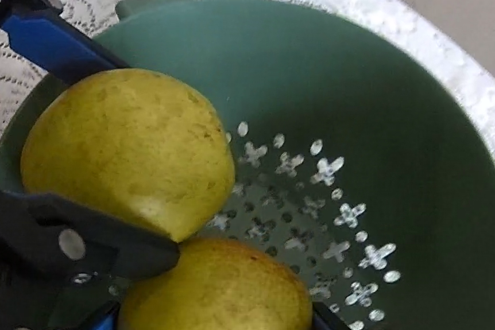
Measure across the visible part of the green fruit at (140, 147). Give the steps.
Real span ≈ 6.5 cm
Opposite edges: (41, 114), (233, 179)
Apparent span = sqrt((233 - 41)^2 + (179 - 114)^2) = 203 px
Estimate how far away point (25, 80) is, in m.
0.255
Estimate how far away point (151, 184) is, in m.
0.119
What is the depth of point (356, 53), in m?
0.184
